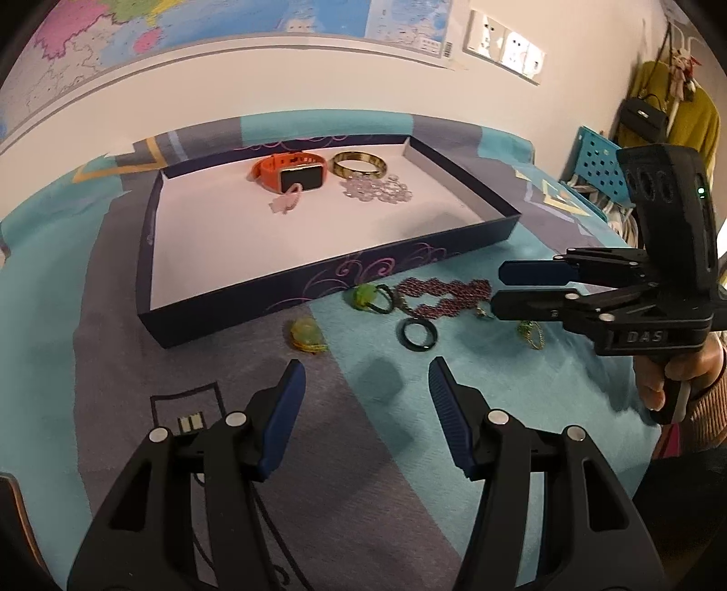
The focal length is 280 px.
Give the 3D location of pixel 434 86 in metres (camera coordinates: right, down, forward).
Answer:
(0.110, -0.335, 0.353)

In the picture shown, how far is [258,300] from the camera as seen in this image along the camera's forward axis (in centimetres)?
13.9

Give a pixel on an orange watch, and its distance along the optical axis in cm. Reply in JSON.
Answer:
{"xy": [291, 175], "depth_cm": 22.3}

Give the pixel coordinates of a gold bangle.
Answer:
[359,164]

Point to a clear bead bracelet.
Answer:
(377,191)

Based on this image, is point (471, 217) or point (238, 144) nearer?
point (471, 217)

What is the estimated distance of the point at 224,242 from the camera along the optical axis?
18.3 cm

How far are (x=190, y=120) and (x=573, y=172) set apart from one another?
1.036m

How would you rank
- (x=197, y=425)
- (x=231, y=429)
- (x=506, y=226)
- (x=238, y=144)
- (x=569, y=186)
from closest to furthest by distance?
(x=231, y=429)
(x=197, y=425)
(x=506, y=226)
(x=238, y=144)
(x=569, y=186)

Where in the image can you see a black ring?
[420, 337]

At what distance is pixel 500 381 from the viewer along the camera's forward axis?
0.483 feet

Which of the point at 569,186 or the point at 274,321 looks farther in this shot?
the point at 569,186

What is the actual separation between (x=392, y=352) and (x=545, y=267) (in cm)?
12.6

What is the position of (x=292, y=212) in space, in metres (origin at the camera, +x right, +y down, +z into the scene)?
(-0.060, -0.065, 0.217)

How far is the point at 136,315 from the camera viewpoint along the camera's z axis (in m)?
0.132

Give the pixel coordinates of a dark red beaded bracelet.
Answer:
(445, 296)

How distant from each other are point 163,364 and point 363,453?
0.114 meters

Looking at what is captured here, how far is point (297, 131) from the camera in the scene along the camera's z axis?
30.7 centimetres

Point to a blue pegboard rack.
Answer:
(600, 159)

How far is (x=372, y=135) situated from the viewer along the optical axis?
296 mm

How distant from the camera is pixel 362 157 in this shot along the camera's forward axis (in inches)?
11.87

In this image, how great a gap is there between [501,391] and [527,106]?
2.083 ft

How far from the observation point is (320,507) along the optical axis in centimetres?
9.3
